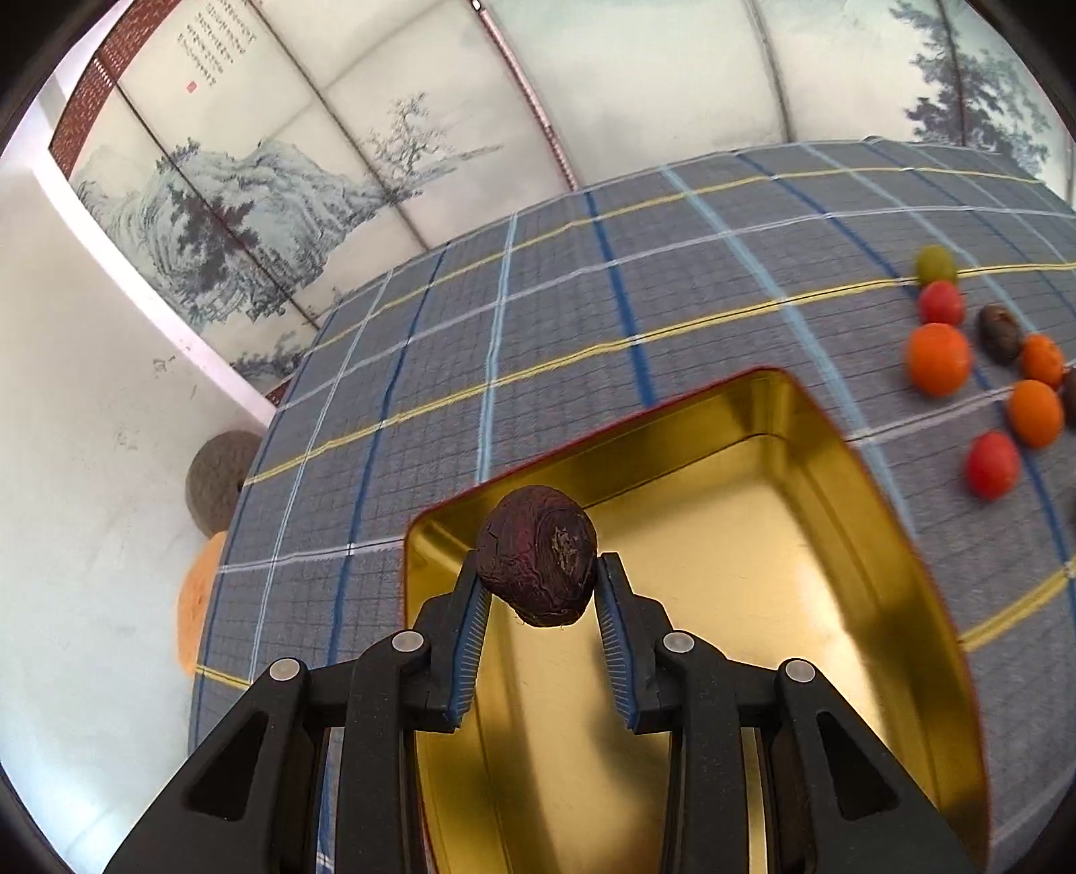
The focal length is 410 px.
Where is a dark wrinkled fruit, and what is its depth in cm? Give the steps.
Pixel: (536, 541)
Opposite edges: (492, 511), (590, 597)
Size in pixels = sqrt((590 - 492)**2 + (597 - 511)**2) = 130 px
Physical size ~ 3.5 cm
Depth = focal length * physical size / size in pixels = 410 * 3.5 / 130 = 11.0 cm
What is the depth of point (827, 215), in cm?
25.1
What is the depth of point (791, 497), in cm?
15.8
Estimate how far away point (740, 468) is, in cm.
17.6
